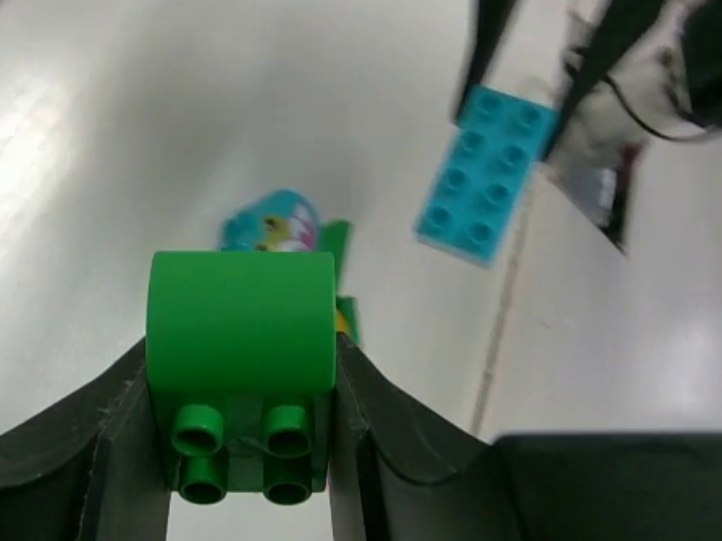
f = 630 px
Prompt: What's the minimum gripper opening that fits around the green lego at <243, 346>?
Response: 0.03 metres

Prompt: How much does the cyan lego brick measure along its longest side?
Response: 0.07 metres

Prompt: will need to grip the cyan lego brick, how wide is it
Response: 0.03 metres

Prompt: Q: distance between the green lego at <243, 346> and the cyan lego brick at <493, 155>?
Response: 0.17 metres

